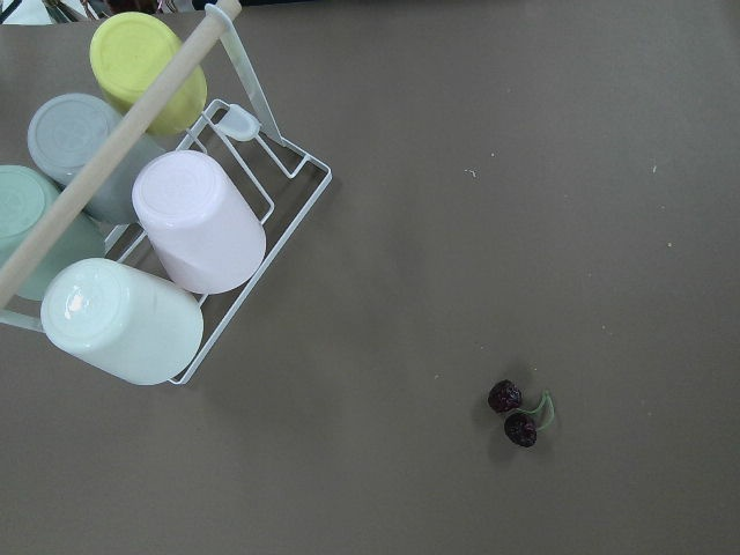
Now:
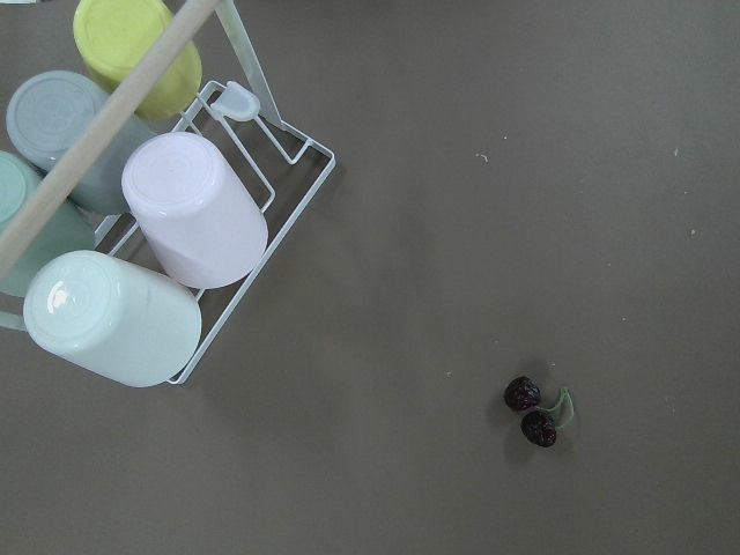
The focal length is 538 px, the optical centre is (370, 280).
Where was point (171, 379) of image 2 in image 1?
[174, 379]
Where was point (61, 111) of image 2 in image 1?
[78, 131]
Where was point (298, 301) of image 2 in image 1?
[295, 307]
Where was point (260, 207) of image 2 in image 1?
[260, 219]
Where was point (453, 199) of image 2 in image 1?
[443, 212]
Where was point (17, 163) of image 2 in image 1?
[37, 178]
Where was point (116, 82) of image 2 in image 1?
[128, 104]
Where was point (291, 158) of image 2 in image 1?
[290, 173]
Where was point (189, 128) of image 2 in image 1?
[194, 145]
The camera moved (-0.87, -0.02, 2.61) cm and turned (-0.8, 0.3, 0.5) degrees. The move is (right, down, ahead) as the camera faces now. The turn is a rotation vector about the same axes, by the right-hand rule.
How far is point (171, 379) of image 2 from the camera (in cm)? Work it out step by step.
Same point in image 1: (174, 379)
Lens distortion: small
Corrected for the turn = (174, 379) rotated by (0.8, -0.3, -0.5) degrees = (172, 373)
Shift in y = 373 - 379 = -6 px, too small to triangulate
Estimated depth: about 42.2 cm
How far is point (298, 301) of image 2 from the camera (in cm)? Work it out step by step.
Same point in image 1: (295, 307)
Lens distortion: small
Corrected for the turn = (295, 307) rotated by (0.8, -0.3, -0.5) degrees = (292, 300)
Shift in x = 292 - 298 = -6 px, too small to triangulate
Estimated depth: about 43.8 cm
